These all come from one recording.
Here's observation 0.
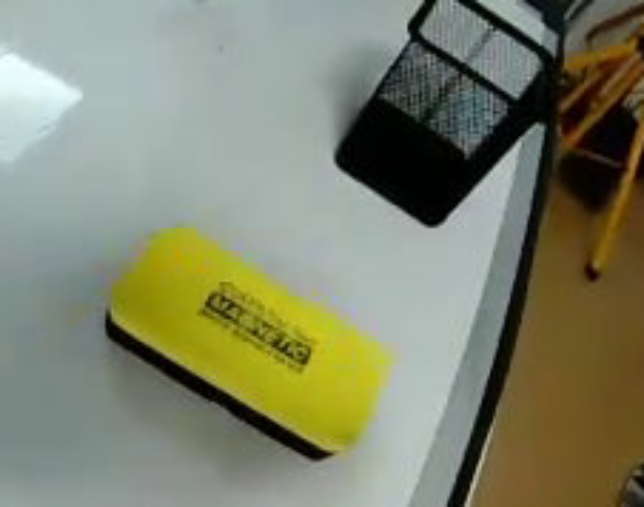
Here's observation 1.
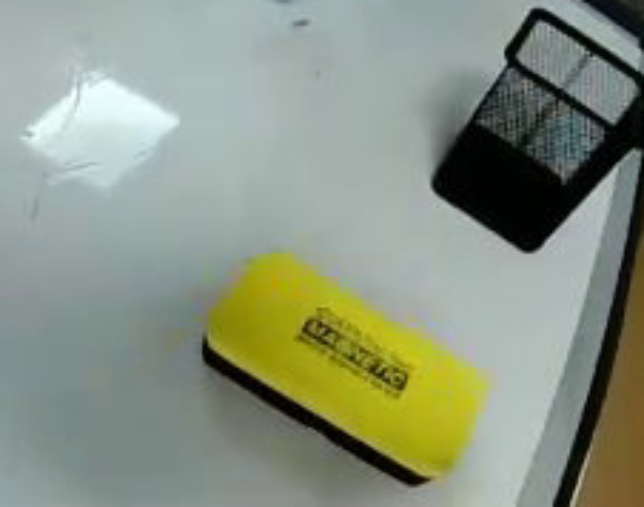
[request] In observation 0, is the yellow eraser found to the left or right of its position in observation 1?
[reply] left
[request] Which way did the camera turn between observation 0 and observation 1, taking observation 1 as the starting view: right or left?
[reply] right
